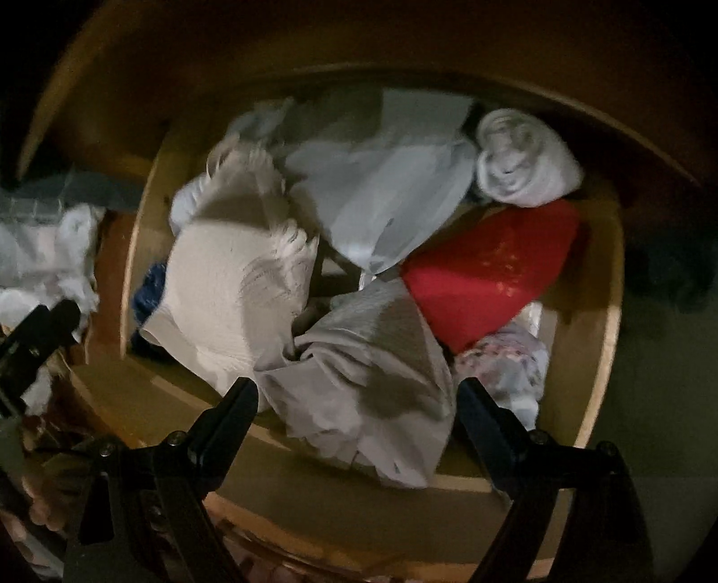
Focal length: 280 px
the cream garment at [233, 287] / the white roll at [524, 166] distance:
16.3 cm
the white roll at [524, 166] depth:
11.0 cm
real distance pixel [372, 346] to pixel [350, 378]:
1.9 cm
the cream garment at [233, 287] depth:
13.2 cm
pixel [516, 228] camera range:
14.1 cm
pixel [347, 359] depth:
13.1 cm
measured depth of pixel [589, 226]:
13.8 cm
